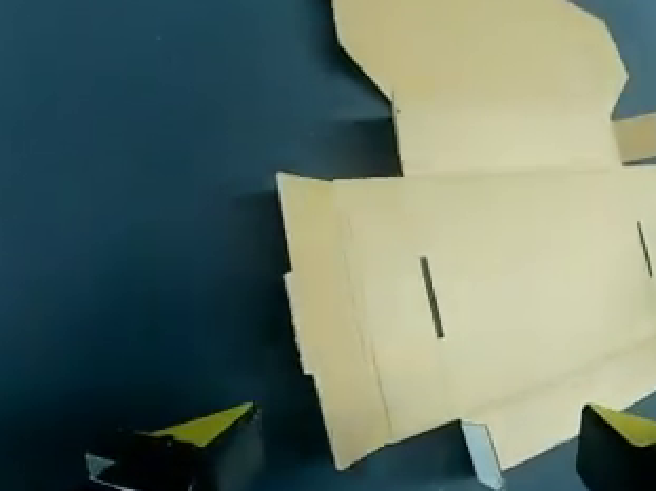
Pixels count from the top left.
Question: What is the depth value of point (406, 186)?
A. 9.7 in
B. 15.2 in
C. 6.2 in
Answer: A

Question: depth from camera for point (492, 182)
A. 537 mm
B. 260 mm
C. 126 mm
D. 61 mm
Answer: B

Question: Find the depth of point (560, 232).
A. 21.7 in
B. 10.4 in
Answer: B

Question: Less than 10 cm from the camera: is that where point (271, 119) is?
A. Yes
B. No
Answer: B

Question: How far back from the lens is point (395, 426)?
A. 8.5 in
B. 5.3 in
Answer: A

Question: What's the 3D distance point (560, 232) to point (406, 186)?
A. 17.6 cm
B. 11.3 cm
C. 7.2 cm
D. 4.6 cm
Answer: B

